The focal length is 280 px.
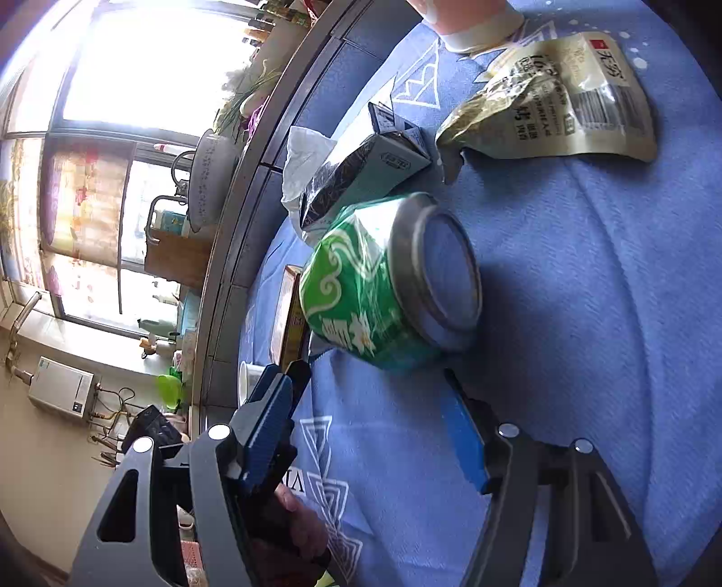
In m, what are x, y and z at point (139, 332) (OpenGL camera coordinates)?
(-1.462, -0.168, -1.347)

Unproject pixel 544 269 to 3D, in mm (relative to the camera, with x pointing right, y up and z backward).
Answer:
(79, 16, -102)

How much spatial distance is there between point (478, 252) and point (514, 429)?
0.304 ft

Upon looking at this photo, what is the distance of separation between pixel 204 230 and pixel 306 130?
1107 mm

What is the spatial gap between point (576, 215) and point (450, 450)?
13.0 cm

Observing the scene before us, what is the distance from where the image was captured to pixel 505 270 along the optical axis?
120mm

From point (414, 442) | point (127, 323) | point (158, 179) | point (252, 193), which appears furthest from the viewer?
point (127, 323)

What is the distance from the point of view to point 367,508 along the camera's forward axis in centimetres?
17.2

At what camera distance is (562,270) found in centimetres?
9.5

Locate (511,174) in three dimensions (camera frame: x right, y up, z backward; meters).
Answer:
(0.077, 0.069, -0.119)

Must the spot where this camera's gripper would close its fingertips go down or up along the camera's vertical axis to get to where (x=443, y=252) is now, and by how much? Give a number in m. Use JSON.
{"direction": "up", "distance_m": 0.058}

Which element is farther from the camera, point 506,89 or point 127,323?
point 127,323

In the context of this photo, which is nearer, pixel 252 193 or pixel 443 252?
pixel 443 252

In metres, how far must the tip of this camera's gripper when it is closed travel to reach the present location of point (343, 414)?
0.109

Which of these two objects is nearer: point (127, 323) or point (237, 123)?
point (237, 123)

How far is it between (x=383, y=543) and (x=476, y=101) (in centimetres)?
29.3

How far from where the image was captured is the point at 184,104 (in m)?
0.806

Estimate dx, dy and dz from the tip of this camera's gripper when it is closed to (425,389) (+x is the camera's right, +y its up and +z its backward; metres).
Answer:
(0.034, -0.012, -0.023)

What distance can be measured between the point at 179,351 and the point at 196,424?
470 millimetres

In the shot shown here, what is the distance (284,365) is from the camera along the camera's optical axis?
30.9 cm

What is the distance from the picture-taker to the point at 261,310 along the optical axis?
1.673ft

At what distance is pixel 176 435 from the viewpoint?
13.9 cm

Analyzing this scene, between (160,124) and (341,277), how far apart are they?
1.447 m

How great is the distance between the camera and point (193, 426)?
1025mm

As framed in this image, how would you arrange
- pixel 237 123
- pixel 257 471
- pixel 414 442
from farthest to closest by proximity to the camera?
1. pixel 237 123
2. pixel 414 442
3. pixel 257 471

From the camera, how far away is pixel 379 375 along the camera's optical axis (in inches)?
7.48

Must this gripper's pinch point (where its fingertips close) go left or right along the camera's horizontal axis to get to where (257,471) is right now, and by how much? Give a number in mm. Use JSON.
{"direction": "left", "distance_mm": 34}
